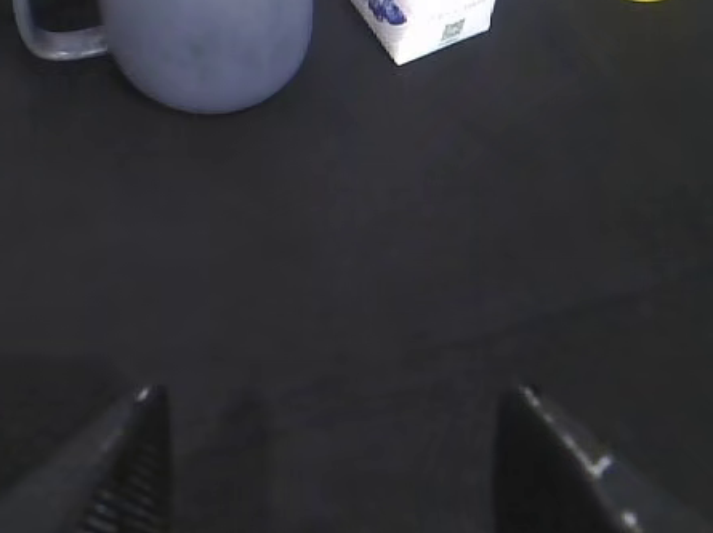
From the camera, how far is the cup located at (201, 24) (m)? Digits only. 0.29
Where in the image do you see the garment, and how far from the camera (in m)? Not found.
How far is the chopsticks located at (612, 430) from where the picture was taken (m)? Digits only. Not visible.
